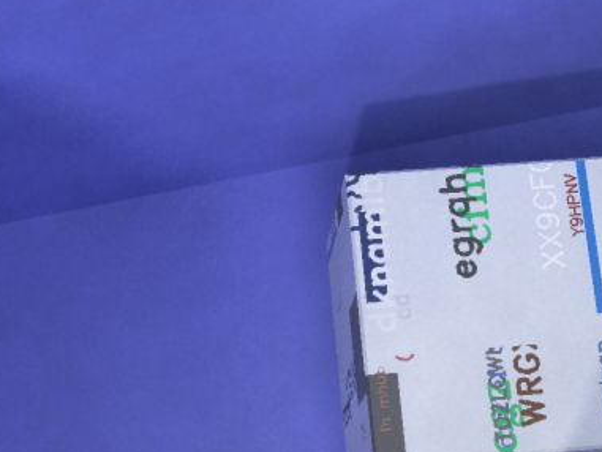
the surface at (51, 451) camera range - 43.7 centimetres
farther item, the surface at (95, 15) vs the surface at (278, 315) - The surface at (278, 315)
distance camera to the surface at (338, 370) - 44.4 centimetres
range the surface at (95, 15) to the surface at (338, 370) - 15.4 centimetres
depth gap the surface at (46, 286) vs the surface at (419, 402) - 7.4 centimetres
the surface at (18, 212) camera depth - 44.6 centimetres
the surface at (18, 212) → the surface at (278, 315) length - 7.9 centimetres
